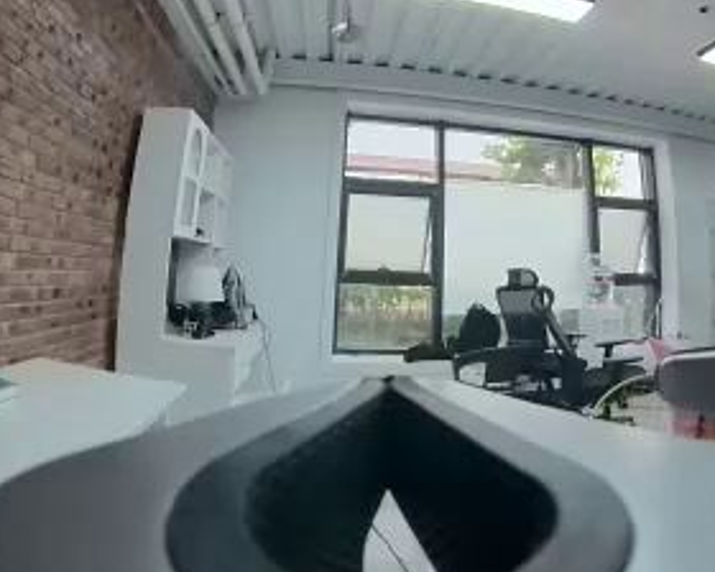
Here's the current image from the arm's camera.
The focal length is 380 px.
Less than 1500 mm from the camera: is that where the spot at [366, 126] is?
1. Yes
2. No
2.
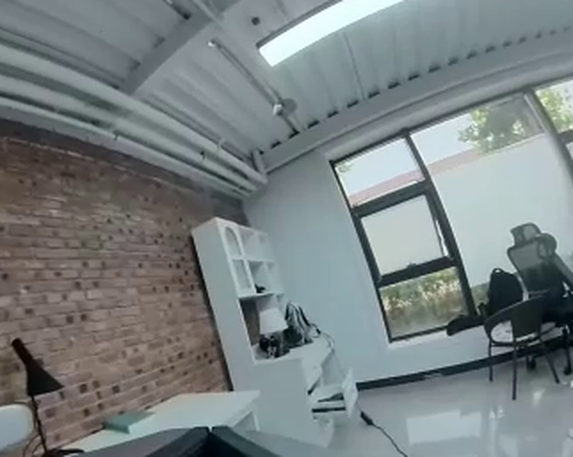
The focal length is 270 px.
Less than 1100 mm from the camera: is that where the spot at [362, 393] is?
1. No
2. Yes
1.
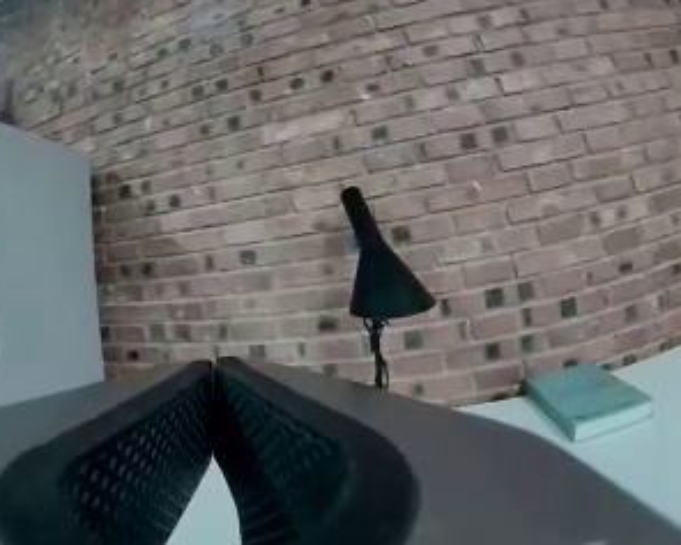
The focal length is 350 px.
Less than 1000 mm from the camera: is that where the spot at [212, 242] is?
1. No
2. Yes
2.
